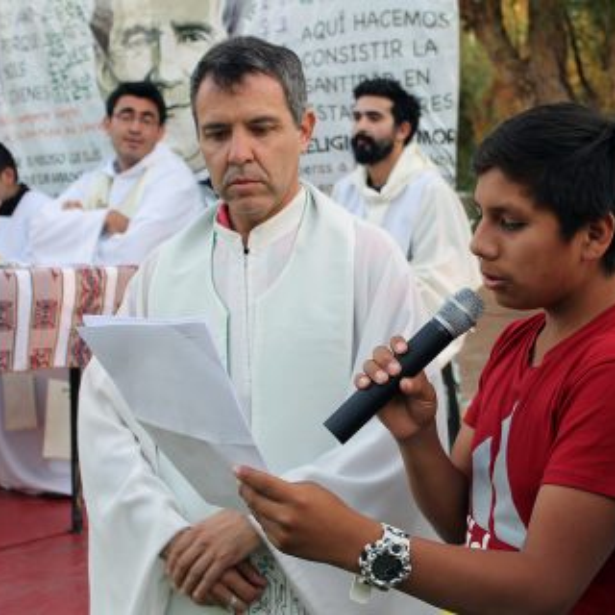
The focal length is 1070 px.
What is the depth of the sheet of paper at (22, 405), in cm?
553.9
